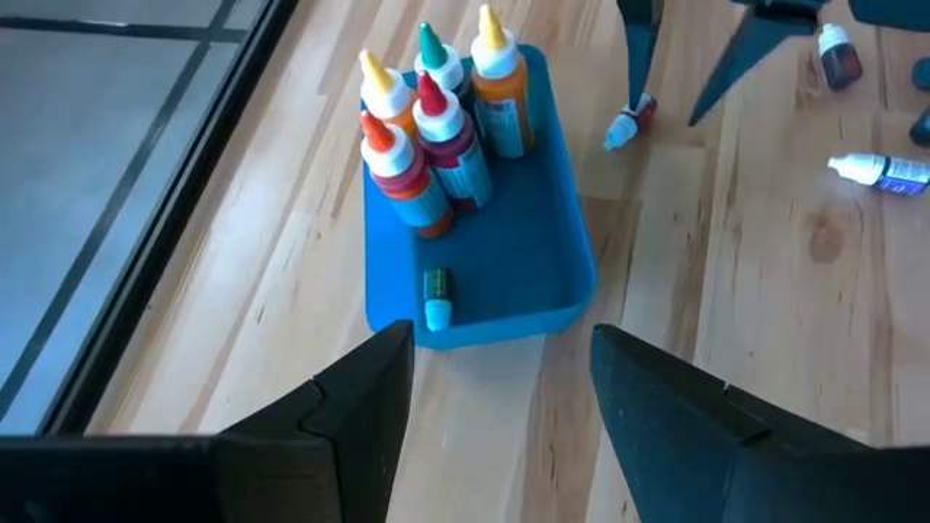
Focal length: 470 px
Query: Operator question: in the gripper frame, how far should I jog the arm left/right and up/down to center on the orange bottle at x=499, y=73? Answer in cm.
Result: Right 1 cm, up 7 cm
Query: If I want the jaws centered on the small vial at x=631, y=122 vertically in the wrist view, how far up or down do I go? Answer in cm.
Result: Up 4 cm
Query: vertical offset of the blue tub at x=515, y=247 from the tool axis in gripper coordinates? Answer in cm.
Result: Down 4 cm
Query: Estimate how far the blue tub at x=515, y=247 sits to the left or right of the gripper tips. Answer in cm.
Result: Right 2 cm
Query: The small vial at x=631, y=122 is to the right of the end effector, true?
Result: Yes
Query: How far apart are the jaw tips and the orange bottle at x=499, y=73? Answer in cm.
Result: 21 cm
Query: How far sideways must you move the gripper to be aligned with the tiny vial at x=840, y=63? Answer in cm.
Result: Right 24 cm
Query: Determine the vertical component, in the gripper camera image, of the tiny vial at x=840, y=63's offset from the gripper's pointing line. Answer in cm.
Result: Up 8 cm
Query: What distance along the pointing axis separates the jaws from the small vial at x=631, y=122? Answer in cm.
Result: 24 cm
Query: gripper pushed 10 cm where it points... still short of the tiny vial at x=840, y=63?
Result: Yes
